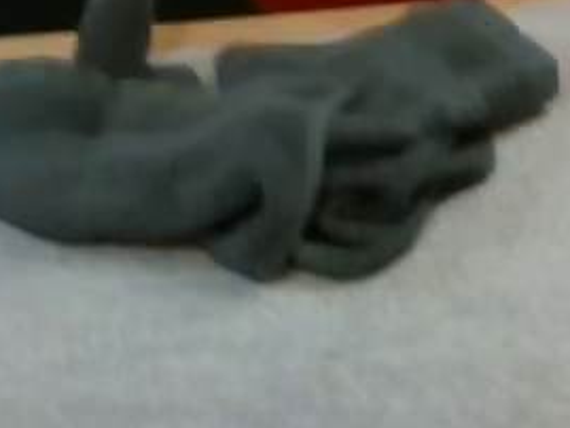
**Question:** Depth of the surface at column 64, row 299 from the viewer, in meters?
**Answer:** 0.629m.

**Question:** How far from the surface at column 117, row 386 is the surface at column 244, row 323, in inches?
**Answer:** 2.6in.

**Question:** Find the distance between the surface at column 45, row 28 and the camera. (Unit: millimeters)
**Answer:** 888mm.

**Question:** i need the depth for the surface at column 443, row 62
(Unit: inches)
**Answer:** 27.0in.

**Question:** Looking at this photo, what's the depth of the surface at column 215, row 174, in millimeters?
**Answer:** 626mm.

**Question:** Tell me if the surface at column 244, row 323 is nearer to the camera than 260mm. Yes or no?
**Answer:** No.

